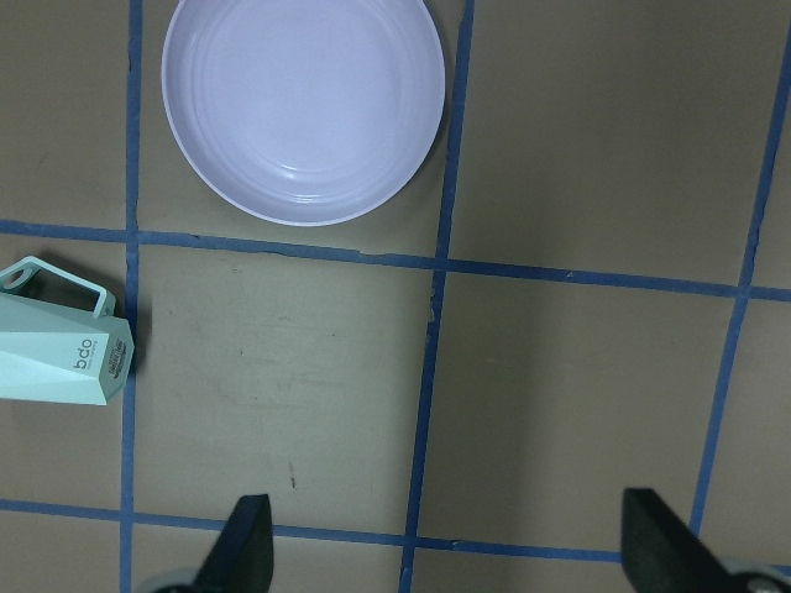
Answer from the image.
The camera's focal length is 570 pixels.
how far is the plate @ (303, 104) in front of gripper along the direction its pointing
Answer: About 28.8cm along the axis.
To center the gripper on the plate, go left or right?
Answer: From what I can see, left.
In the hand cam, gripper up or down to aim squarely at the plate?
Answer: Move up in the image.
